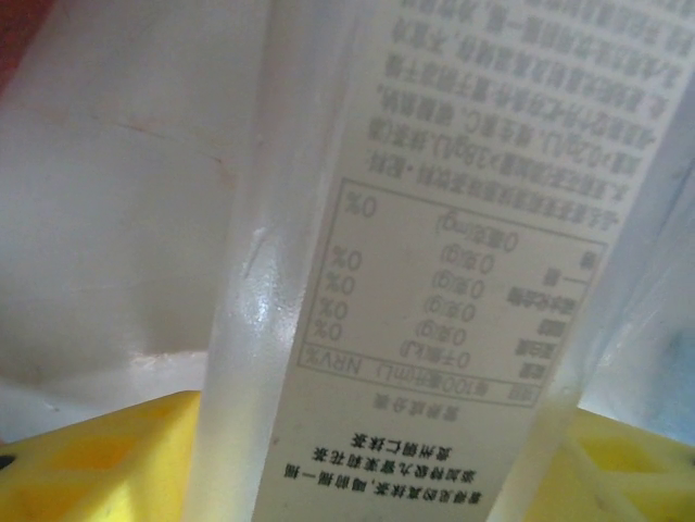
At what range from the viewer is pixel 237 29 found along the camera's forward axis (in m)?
0.084

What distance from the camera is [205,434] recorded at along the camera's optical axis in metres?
0.085

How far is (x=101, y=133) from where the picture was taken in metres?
0.086

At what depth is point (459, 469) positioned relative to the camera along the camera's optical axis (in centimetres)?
6.2

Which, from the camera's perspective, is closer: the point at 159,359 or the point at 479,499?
the point at 479,499

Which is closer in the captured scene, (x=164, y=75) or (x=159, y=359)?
(x=164, y=75)

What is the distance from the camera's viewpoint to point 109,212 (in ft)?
0.300

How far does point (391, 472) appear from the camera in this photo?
0.199ft

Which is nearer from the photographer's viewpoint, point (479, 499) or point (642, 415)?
point (479, 499)

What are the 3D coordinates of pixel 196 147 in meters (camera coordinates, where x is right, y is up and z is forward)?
(-0.032, 0.024, 0.090)

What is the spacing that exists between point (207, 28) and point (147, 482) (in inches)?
3.18

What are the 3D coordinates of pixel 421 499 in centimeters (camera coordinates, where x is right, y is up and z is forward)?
(1.1, -3.5, 6.2)

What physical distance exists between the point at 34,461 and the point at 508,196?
77 millimetres

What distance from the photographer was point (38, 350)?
99mm

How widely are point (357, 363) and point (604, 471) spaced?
0.134 feet

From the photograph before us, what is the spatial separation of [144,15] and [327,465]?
0.086m

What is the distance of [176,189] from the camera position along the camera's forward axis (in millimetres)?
93
